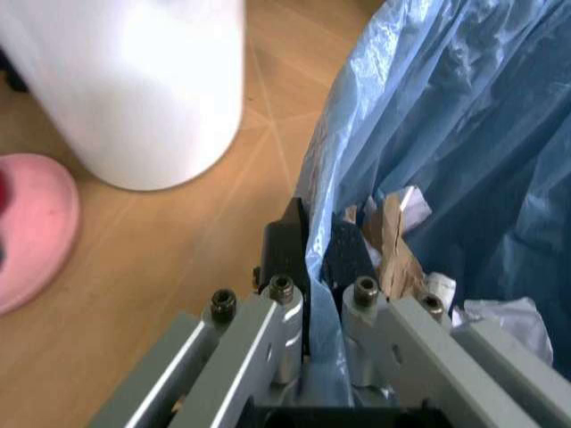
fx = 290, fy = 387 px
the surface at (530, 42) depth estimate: 0.152 metres
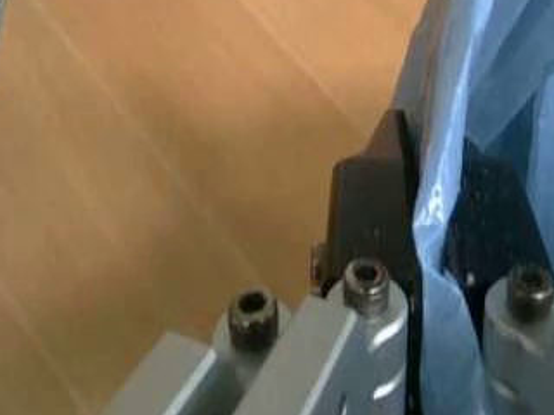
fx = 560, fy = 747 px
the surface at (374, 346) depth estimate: 0.090 metres
